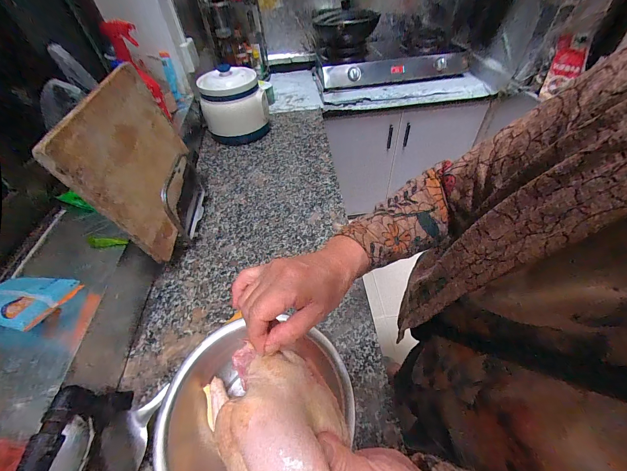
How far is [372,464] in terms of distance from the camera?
18.8 cm

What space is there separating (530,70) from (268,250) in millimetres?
1196

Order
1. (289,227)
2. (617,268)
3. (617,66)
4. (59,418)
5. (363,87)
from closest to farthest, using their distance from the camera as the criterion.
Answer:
(617,268)
(617,66)
(59,418)
(289,227)
(363,87)

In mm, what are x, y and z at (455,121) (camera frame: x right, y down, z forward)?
(686, -552, 1300)

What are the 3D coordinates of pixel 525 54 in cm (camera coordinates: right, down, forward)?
(81.8, -69.7, 103.9)

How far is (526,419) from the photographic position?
0.205 meters

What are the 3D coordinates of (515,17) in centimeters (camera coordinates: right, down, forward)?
(72.9, -78.6, 97.1)

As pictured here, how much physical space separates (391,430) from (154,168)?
2.298 feet

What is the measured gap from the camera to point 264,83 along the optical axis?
46.94 inches

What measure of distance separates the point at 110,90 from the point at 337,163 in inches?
38.03

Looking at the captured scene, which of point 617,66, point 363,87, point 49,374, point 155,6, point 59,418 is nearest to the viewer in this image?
point 617,66

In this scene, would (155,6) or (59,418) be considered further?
(155,6)

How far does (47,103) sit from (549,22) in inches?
59.27

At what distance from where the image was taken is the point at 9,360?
0.407m

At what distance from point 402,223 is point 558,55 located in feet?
3.881

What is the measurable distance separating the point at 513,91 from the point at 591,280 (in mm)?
1282

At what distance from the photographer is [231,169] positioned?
926 millimetres

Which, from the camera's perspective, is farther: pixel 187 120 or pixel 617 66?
pixel 187 120

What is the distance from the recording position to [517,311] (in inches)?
8.02

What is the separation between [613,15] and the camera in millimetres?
840

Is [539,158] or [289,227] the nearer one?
[539,158]

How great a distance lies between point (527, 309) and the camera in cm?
19.7

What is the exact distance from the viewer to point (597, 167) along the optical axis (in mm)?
181
